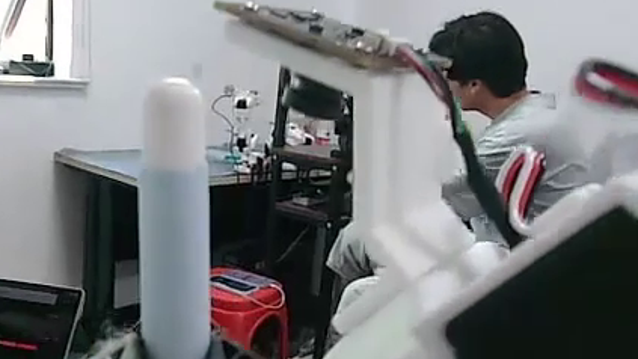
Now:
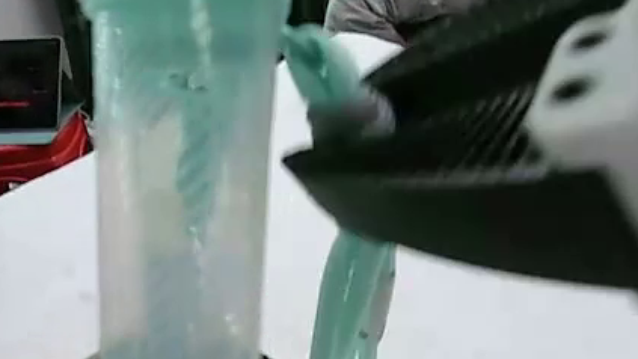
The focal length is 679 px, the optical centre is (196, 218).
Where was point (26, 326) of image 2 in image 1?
out of view
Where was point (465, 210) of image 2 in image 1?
on the gripper
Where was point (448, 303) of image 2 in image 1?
out of view
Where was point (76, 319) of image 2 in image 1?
out of view
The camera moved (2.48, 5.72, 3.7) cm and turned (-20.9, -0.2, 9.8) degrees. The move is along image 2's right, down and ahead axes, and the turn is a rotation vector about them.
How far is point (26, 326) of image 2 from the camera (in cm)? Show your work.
In image 1: out of view, so can't triangulate
Depth by eye: about 37.1 cm
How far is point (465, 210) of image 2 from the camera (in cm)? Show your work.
In image 1: it moves with the camera, so can't triangulate
Depth by eye: about 9.8 cm
